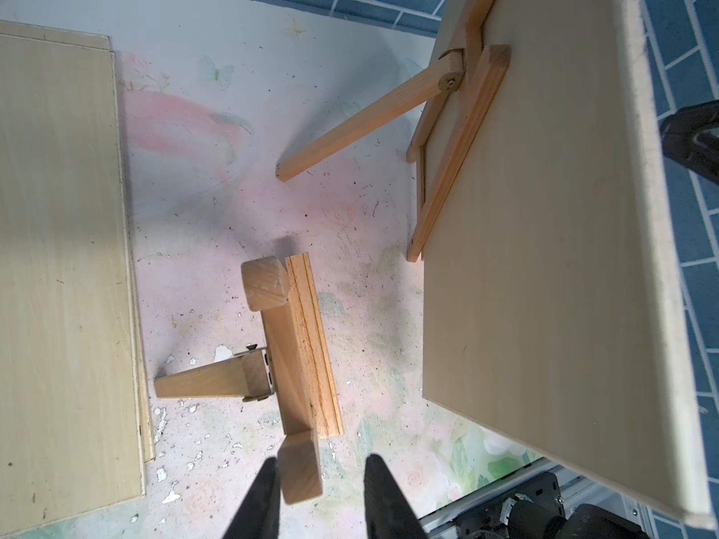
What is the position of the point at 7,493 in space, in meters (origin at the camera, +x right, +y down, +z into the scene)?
(-0.310, 0.184, 0.217)

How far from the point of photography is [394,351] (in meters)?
0.43

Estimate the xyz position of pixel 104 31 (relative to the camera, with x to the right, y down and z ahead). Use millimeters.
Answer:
(-302, -264, 338)

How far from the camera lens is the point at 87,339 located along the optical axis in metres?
0.27

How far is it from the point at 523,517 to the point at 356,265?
0.40m

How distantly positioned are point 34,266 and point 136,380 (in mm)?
143

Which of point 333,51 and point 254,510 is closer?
point 254,510

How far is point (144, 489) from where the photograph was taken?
262mm

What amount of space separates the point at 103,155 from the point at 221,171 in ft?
0.40

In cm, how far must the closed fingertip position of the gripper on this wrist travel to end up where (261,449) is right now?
28.8

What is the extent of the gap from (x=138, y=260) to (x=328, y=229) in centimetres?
23.2

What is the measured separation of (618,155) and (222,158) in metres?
0.38

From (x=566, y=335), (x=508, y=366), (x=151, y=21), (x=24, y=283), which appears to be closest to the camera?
(x=566, y=335)

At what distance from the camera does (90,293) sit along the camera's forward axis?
0.27 meters

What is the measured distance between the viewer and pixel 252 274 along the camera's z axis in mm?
110

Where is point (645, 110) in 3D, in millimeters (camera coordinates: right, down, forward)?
(98, -51, 122)

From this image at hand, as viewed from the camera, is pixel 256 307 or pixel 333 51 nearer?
pixel 256 307

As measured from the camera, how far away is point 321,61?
0.47 metres

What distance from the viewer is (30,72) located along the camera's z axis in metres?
0.29

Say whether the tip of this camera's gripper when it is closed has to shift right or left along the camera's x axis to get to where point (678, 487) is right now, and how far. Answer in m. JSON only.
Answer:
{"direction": "right", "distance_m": 0.104}

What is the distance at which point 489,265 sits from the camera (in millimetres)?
225

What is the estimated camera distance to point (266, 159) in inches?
15.76

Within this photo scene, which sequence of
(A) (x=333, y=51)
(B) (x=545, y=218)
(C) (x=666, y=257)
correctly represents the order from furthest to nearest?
1. (A) (x=333, y=51)
2. (B) (x=545, y=218)
3. (C) (x=666, y=257)

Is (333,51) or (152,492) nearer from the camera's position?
(152,492)

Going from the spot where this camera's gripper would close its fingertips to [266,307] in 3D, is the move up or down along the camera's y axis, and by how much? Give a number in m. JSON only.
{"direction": "up", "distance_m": 0.042}

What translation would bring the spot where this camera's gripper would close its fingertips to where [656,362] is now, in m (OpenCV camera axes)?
(0.104, -0.029, 0.014)

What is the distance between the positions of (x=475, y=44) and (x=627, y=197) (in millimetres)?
200
